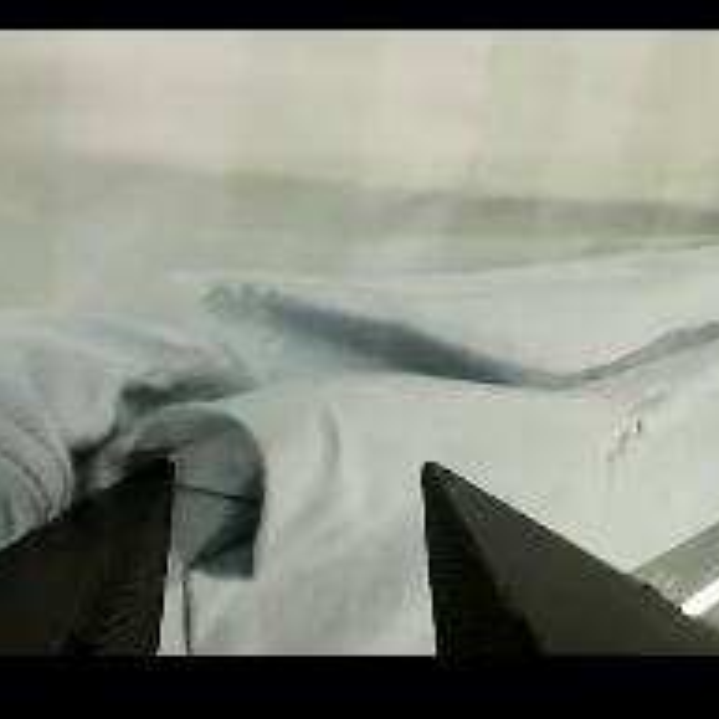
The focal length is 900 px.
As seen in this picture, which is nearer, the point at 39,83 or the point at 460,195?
the point at 39,83

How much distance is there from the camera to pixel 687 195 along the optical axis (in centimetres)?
34.8

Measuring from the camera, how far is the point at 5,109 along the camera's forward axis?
154 mm

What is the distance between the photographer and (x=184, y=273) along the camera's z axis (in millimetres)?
196

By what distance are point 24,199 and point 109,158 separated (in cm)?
1.9

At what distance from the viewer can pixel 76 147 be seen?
167mm

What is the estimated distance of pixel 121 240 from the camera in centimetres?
18.2

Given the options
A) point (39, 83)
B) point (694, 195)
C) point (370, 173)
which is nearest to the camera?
point (39, 83)

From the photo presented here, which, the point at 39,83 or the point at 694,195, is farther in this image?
the point at 694,195

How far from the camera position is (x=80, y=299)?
0.593 ft

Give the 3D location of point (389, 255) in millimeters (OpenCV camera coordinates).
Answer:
(8, -28, 243)

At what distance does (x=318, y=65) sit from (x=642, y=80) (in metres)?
0.14

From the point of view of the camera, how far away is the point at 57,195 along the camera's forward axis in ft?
0.55

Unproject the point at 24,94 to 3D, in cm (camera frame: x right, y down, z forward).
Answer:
(-5.9, -4.7, 15.6)

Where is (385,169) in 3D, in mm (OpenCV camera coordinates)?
(7, -48, 227)

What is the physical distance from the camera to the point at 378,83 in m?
0.21

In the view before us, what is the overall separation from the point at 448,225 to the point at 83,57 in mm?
122

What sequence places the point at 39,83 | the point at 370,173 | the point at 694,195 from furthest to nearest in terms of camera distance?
the point at 694,195 → the point at 370,173 → the point at 39,83

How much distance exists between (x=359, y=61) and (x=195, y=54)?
4.5 centimetres

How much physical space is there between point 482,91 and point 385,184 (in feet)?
0.13

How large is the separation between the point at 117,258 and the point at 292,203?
47 millimetres

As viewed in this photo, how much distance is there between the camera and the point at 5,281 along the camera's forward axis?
16.8 cm
